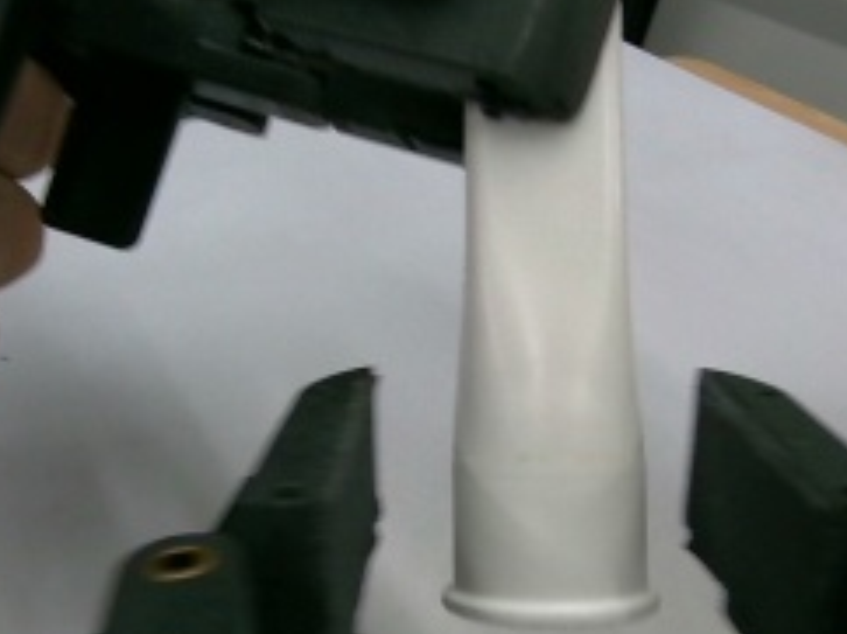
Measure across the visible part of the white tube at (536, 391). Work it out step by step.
Actual span ≈ 6.4 cm
Edge pixels: (519, 120), (552, 623)
Span in the image = √((552 − 519)² + (623 − 120)²) = 504 px
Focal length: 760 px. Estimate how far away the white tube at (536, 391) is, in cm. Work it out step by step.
Depth = focal length × actual span / span in the image = 760 × 6.4 / 504 = 9.7 cm
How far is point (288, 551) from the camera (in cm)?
6.9
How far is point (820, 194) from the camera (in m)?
0.375
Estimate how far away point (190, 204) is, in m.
0.307
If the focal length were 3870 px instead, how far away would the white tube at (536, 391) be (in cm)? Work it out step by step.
Depth = focal length × actual span / span in the image = 3870 × 6.4 / 504 = 49.1 cm
